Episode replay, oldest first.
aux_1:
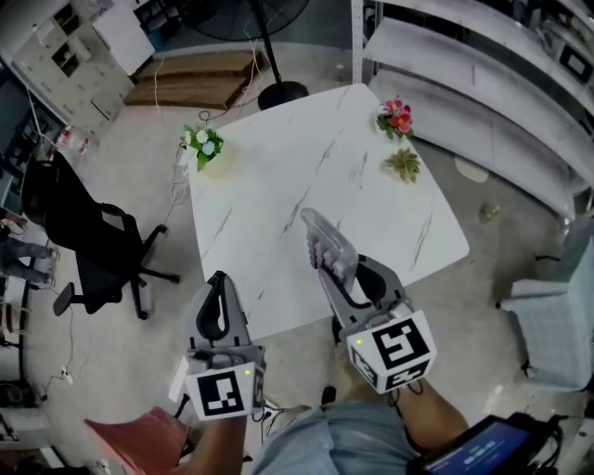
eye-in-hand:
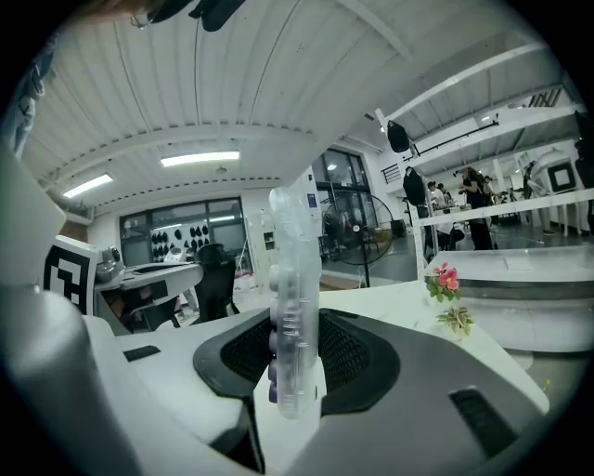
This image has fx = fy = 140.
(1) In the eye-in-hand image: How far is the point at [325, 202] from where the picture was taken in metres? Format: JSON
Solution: {"estimate_m": 4.98}
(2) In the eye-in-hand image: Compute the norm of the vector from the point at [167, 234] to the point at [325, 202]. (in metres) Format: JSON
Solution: {"estimate_m": 5.01}
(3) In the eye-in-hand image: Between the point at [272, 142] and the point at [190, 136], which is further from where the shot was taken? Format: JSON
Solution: {"estimate": "point at [272, 142]"}
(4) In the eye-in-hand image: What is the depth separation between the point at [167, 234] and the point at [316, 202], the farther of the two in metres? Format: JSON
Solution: {"estimate_m": 1.57}
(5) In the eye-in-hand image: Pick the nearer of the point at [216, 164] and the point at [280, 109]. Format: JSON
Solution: {"estimate": "point at [280, 109]"}
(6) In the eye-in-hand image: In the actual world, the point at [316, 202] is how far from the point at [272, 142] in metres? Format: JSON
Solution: {"estimate_m": 2.48}
